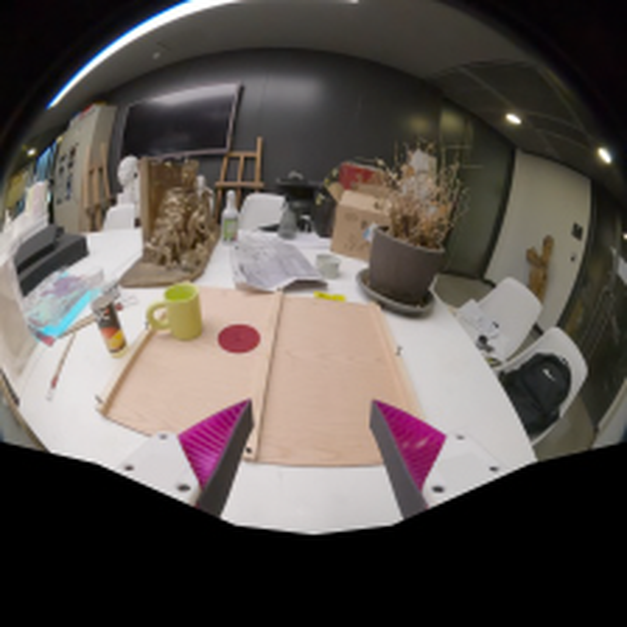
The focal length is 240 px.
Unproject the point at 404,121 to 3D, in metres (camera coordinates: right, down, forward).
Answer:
(1.005, -2.140, 1.956)

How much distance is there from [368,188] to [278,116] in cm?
177.1

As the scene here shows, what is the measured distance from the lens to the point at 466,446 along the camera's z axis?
0.266 feet

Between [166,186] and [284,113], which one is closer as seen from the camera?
[166,186]

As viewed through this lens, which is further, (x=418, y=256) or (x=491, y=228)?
(x=491, y=228)

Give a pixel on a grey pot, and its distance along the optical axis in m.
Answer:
(407, 267), 0.624 m

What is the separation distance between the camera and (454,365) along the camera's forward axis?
0.524 meters

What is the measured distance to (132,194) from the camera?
1.832 meters

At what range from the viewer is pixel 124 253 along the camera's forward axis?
0.786 m

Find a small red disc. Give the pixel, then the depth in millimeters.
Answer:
(239, 337), 496 millimeters

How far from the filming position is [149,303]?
54.1cm

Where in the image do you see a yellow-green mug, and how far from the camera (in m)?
[180, 312], 0.420 m

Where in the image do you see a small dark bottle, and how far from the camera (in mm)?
(110,328), 343 mm

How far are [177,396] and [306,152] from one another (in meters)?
2.538

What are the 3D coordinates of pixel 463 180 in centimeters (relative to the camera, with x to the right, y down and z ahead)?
(211.2, -187.6, 261.1)

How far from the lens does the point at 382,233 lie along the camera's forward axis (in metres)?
0.636

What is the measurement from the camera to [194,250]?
75.9 cm

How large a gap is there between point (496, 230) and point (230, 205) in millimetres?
4115

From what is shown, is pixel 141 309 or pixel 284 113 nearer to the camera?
pixel 141 309

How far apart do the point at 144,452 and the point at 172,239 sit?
0.718 meters

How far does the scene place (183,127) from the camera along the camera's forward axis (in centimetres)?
169.2

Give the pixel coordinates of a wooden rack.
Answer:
(174, 219)
